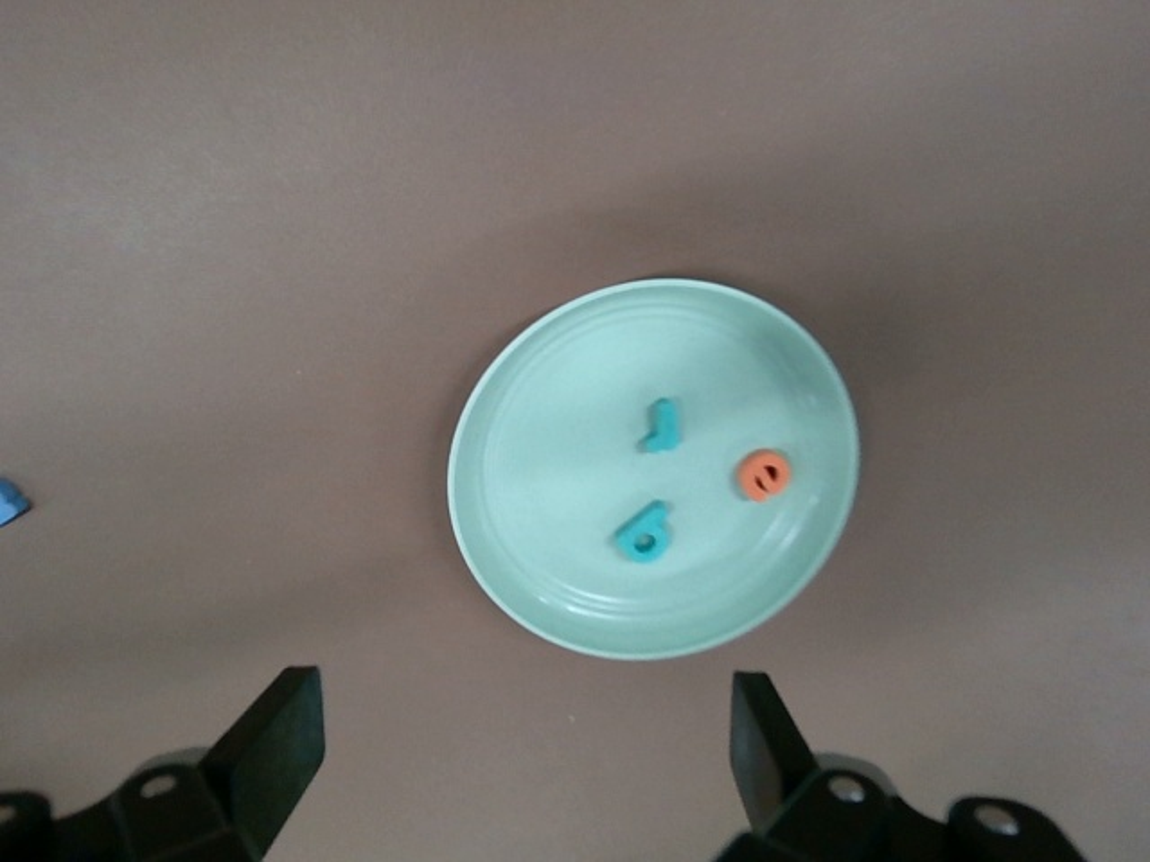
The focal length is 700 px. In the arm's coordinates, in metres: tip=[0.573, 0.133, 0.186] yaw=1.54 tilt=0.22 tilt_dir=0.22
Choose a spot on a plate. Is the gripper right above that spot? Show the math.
Plate: pixel (608, 525)
Going straight down, the gripper lands at: (531, 435)
Offset right in the image ≈ 0.038 m
Offset up in the image ≈ -0.052 m
Image right, in the arm's axes = (cos(yaw), sin(yaw)) = (cos(1.54), sin(1.54)) = (0.031, 1.000)
Image up, in the arm's axes = (-sin(yaw), cos(yaw)) = (-1.000, 0.031)
Move = offset right * image right + offset up * image up = 0.038 * (0.031, 1.000) + (-0.052) * (-1.000, 0.031) = (0.053, 0.036) m
Goal = tip + move = (0.573, 0.133) + (0.053, 0.036) = (0.626, 0.169) m
Distance to move = sqrt(0.053^2 + 0.036^2) = 0.064 m
Lined up (within 0.02 m)? 0.064 >= 0.02, so no
